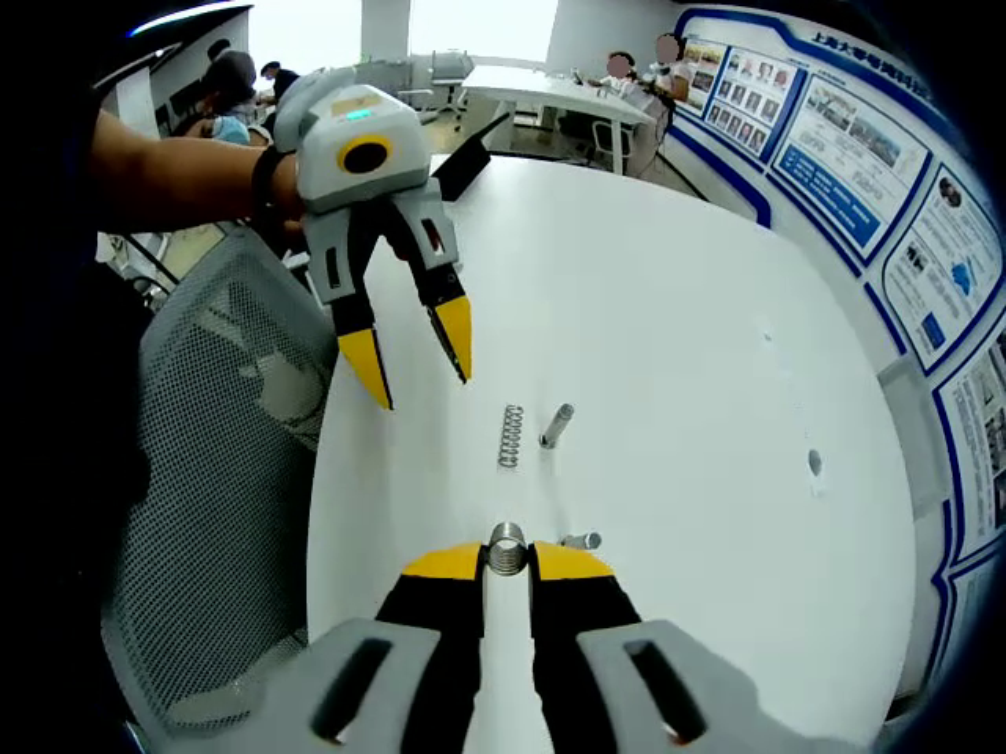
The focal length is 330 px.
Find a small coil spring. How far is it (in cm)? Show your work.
Location: (508, 459)
Endpoints: (507, 467), (514, 406)
Size in pixels = √((514 - 507)² + (467 - 406)²) = 61 px
True size ≈ 5.4 cm
Distance from the camera = focal length × true size / size in pixels = 330 × 5.4 / 61 = 29.2 cm
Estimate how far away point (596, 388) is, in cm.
31.6
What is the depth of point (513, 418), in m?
0.29
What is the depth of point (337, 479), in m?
0.24
